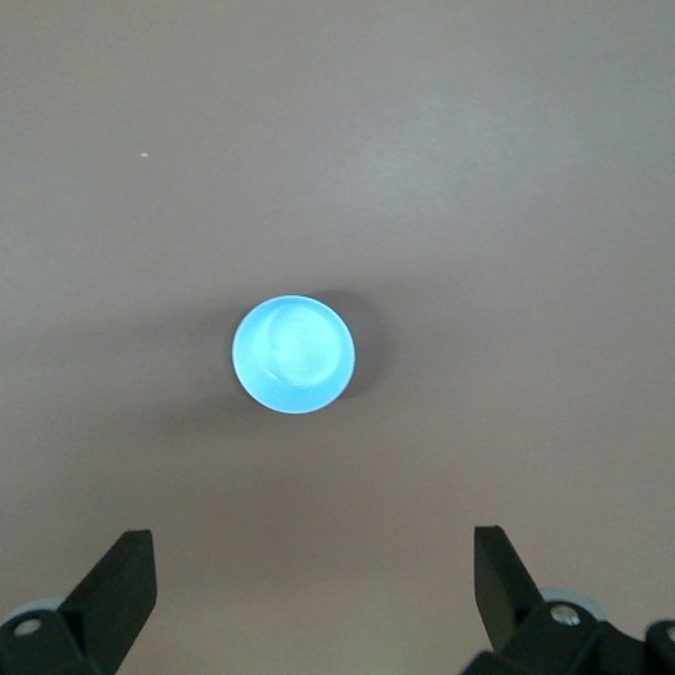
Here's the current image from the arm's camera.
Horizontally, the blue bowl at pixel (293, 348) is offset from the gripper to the left.
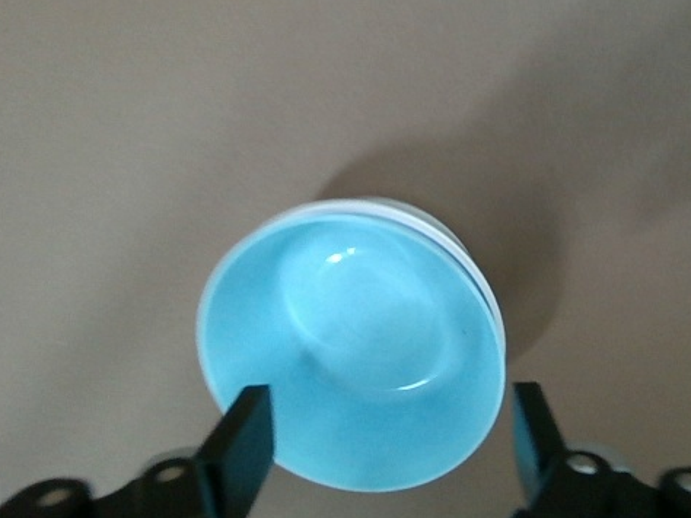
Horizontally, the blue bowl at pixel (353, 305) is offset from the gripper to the left.
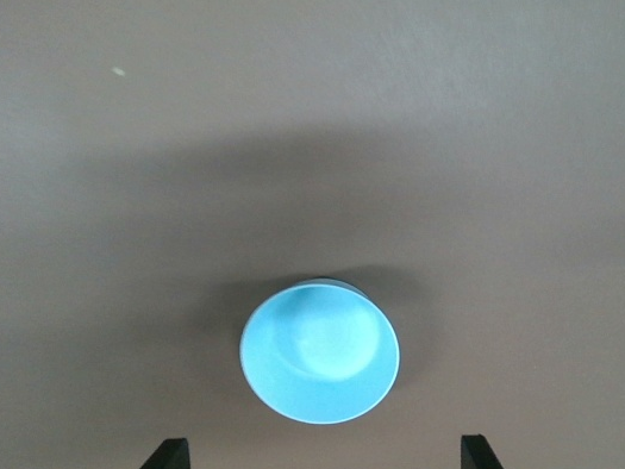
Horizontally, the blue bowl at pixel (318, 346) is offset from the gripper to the left.
